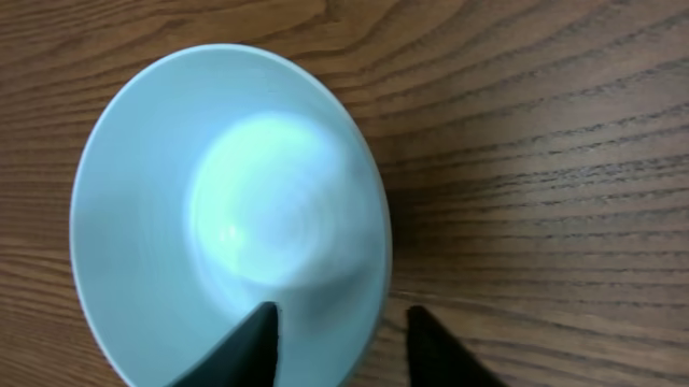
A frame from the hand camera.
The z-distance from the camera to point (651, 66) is 10.6 cm.
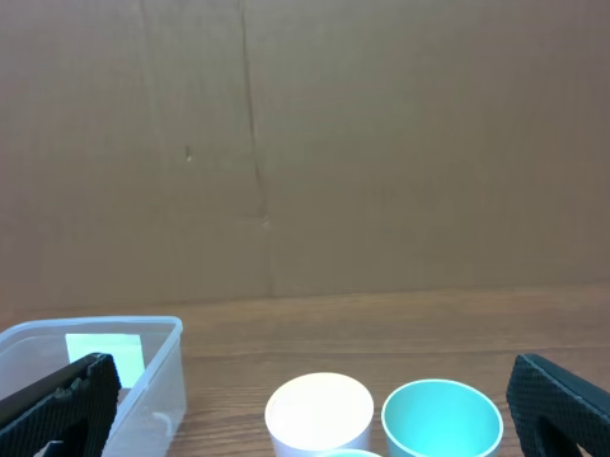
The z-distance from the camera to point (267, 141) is 58.9 cm.
